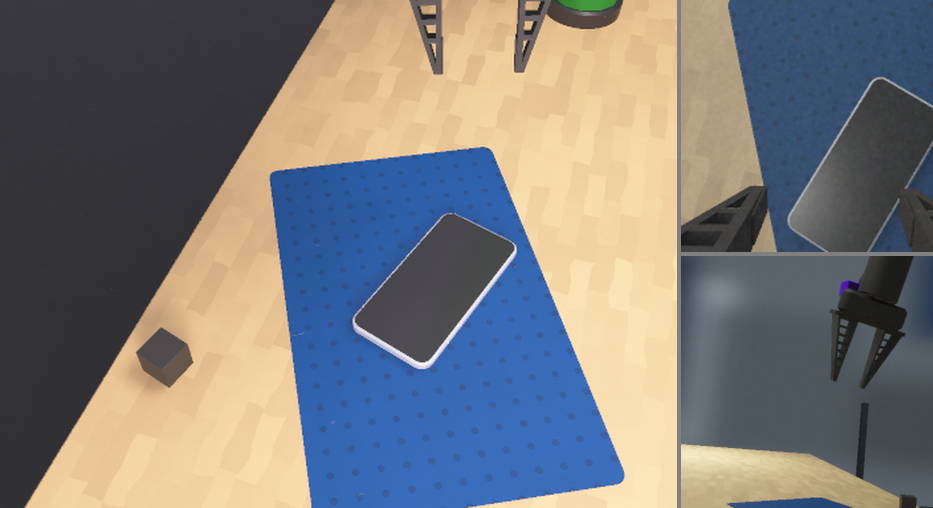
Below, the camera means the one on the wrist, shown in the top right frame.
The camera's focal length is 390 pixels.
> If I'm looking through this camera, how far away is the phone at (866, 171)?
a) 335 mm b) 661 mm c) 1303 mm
a)
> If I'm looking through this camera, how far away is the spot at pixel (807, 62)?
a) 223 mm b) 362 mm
b)
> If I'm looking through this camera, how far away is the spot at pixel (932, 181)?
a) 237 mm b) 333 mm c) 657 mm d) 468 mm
b)
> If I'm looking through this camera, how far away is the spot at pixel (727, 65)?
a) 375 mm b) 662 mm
a)
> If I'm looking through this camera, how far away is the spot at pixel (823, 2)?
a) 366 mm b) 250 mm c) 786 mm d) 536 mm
a)
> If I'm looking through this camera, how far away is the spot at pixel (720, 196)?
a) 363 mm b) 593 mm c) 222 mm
a)
